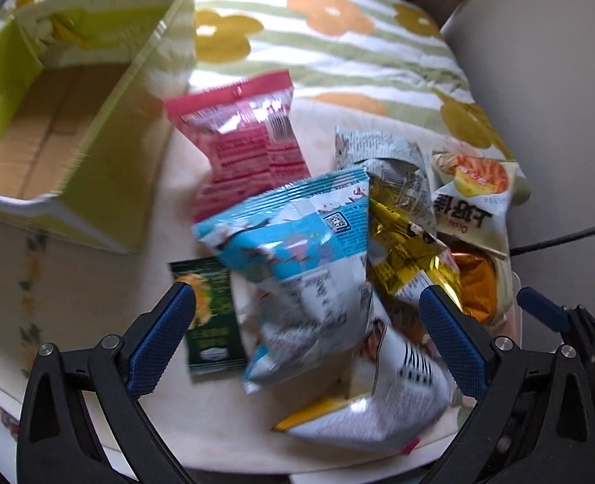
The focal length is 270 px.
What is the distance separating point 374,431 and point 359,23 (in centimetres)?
96.0

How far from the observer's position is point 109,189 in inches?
5.38

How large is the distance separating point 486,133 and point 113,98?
0.744 metres

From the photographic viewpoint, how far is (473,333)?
0.075m

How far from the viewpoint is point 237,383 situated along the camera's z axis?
0.203 meters

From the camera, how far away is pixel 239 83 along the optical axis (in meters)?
0.192

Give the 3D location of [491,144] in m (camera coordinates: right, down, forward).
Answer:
(0.484, -0.228, 0.510)

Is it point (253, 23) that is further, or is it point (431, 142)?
point (253, 23)

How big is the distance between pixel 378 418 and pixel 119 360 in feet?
0.517

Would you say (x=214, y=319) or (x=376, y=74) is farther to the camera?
(x=376, y=74)

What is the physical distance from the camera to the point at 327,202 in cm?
15.8

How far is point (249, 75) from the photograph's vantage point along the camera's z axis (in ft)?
1.622

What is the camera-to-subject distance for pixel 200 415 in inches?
7.41

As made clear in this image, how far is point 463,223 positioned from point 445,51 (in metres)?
0.866

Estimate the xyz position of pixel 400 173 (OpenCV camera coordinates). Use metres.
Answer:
(0.080, -0.052, 0.195)

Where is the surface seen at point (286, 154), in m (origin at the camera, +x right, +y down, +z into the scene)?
(-0.009, -0.068, 0.202)

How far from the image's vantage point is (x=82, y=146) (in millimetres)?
98

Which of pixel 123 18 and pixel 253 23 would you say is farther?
pixel 253 23

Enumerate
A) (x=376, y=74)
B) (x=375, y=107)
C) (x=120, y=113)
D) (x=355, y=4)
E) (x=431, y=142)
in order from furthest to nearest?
(x=355, y=4)
(x=376, y=74)
(x=375, y=107)
(x=431, y=142)
(x=120, y=113)

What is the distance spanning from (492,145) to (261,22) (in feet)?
2.273

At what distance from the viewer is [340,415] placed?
15.6cm

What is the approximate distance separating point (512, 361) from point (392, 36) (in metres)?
0.948

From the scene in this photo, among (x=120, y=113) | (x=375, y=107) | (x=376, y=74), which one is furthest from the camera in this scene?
(x=376, y=74)
